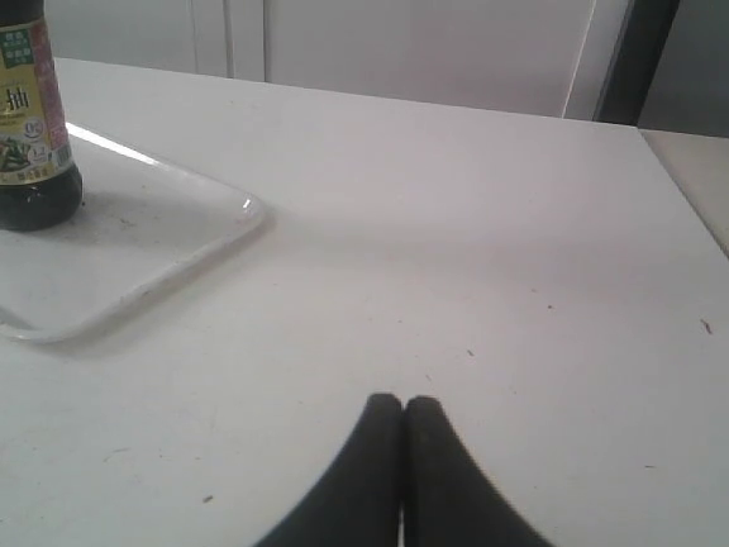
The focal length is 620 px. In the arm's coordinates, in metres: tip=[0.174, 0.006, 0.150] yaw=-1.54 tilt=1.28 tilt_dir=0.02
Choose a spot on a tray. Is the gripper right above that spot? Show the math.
Tray: at (153, 218)
Where the gripper would land: below the picture
Offset right in the picture: about -0.166 m
Offset up in the picture: about 0.303 m
Picture right, in the arm's axes = (cos(yaw), sin(yaw)) = (cos(-1.54), sin(-1.54)) = (0.031, -1.000)
Picture up, in the arm's axes = (-sin(yaw), cos(yaw)) = (1.000, 0.031)
Move = offset right * picture right + offset up * picture up = -0.166 * (0.031, -1.000) + 0.303 * (1.000, 0.031) = (0.298, 0.175) m
New position = tip + move = (0.174, 0.006) + (0.298, 0.175) = (0.472, 0.181) m
Length of the move = sqrt(0.298^2 + 0.175^2) = 0.346 m
Lined up (within 0.02 m)? 0.346 >= 0.02, so no
